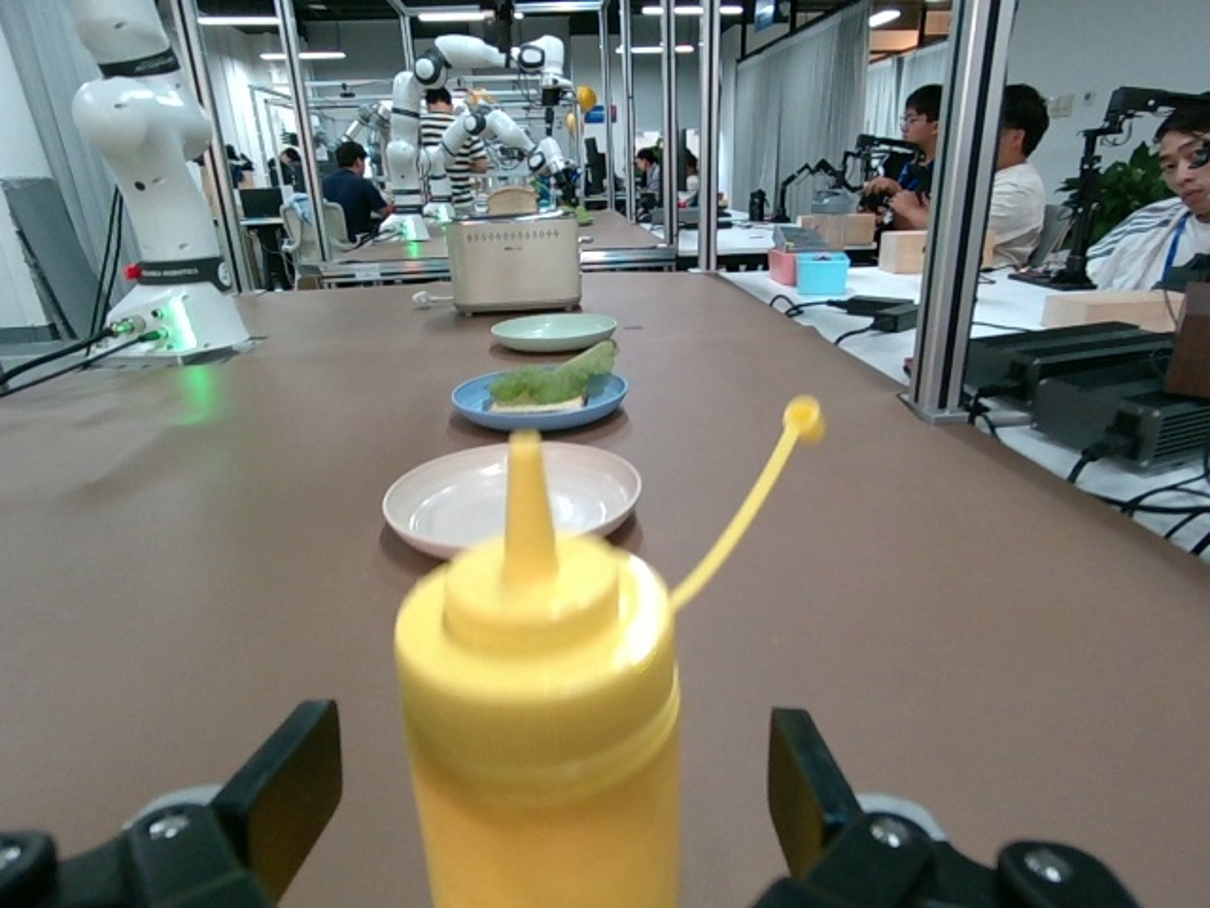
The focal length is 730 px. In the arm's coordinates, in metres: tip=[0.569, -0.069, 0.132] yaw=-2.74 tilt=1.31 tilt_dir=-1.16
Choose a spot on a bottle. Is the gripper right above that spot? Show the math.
Bottle: pixel (539, 710)
Going straight down, the gripper lands at: (561, 723)
Gap right in the picture ≈ -0.003 m
Gap up in the picture ≈ -0.012 m
Picture right, in the arm's axes = (cos(yaw), sin(yaw)) = (cos(-2.74), sin(-2.74)) = (-0.920, -0.391)
Picture up, in the arm's axes = (-sin(yaw), cos(yaw)) = (0.391, -0.920)
Move = gap right × picture right + gap up × picture up = -0.003 × (-0.920, -0.391) + (-0.012) × (0.391, -0.920) = (-0.002, 0.012) m
New position = tip + move = (0.569, -0.069) + (-0.002, 0.012) = (0.567, -0.057) m
Length of the move = √((-0.002)² + 0.012²) = 0.012 m
Lined up (within 0.02 m)? 0.012 < 0.02, so yes
